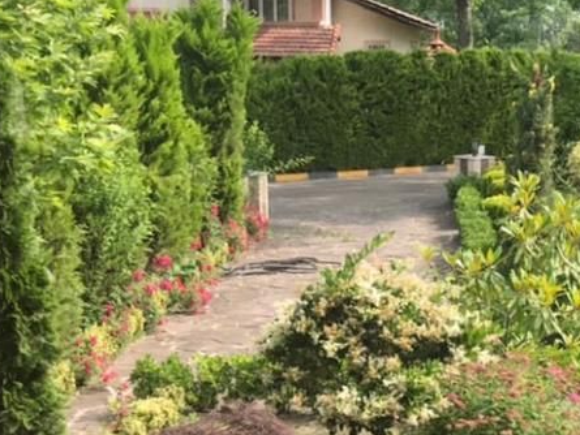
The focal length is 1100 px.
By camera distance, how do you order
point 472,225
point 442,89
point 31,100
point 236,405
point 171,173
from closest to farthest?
point 236,405
point 31,100
point 171,173
point 472,225
point 442,89

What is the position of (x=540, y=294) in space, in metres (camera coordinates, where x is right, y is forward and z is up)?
(2.06, 8.90, -0.63)

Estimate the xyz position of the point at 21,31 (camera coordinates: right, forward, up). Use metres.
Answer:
(-2.16, 9.42, 1.49)

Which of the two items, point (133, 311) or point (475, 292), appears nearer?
point (475, 292)

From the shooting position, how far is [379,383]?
629 cm

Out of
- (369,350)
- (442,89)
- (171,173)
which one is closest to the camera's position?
(369,350)

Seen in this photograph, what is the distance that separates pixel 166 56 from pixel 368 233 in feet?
19.5

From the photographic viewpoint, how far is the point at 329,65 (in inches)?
1002

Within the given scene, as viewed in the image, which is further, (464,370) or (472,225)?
(472,225)

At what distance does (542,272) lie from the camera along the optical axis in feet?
31.8

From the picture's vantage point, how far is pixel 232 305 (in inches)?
499

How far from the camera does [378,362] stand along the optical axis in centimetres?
632

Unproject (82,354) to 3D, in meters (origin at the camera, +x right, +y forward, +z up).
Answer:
(-1.74, 9.47, -1.17)

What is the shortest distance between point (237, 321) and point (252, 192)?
245 inches

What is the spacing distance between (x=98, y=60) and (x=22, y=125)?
454 centimetres

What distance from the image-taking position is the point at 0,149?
5954 mm

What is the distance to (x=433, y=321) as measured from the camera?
6.54 m

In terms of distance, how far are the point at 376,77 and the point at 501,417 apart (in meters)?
20.0

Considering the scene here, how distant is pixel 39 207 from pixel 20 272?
266 cm

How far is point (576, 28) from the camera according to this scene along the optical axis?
51.1 meters

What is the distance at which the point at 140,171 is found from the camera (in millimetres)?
11942

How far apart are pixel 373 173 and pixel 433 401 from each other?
2022cm

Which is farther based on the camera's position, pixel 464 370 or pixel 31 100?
pixel 31 100
